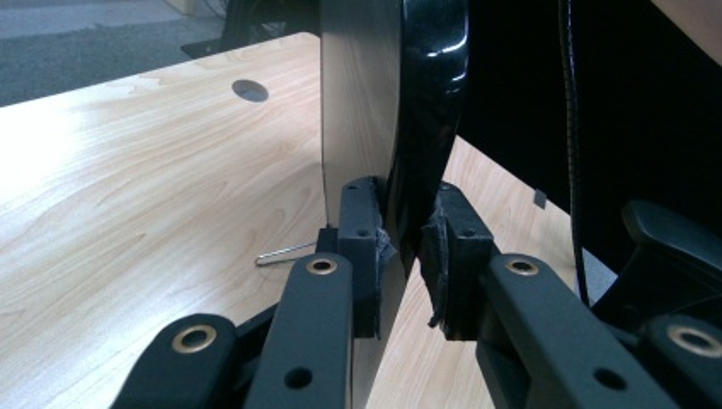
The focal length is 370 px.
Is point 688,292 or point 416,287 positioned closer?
point 416,287

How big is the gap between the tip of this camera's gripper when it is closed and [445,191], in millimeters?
17

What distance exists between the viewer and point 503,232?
1.707 ft

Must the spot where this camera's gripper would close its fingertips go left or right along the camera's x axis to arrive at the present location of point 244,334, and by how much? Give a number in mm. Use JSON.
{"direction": "left", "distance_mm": 31}

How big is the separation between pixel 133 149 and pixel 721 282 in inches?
26.13

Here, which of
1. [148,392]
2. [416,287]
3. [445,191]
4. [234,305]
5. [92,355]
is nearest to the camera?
[148,392]

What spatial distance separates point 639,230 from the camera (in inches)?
18.32

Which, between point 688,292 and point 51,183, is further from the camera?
point 688,292

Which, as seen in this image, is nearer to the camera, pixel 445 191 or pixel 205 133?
pixel 445 191

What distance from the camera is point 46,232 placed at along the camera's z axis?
28.5cm

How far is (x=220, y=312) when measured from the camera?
11.76 inches

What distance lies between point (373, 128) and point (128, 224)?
0.29 metres

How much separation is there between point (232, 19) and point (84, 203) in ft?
5.14

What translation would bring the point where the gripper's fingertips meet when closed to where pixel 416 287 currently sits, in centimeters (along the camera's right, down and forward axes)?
(4.9, 8.6, 28.3)

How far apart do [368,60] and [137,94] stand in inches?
16.24

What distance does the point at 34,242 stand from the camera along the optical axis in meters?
0.28

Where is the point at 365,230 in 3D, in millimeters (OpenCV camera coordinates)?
(1, 6, 83)

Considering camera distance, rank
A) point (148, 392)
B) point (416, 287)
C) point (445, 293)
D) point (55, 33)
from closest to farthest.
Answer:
point (148, 392) < point (445, 293) < point (416, 287) < point (55, 33)

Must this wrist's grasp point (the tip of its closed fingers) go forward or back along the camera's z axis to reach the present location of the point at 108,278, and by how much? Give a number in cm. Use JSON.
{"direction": "forward", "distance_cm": 17.0}

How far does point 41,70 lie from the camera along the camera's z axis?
1.22 metres

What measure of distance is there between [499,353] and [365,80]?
0.283 feet

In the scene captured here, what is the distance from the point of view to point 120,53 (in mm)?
1424

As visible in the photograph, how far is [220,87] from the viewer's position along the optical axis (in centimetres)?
48.4

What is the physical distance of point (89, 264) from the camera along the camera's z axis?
282 mm

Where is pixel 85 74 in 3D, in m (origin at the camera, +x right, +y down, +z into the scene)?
(-0.966, -0.458, 1.289)

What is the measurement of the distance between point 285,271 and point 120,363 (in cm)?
14.2

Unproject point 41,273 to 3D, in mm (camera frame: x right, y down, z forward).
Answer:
(-232, 50, 266)
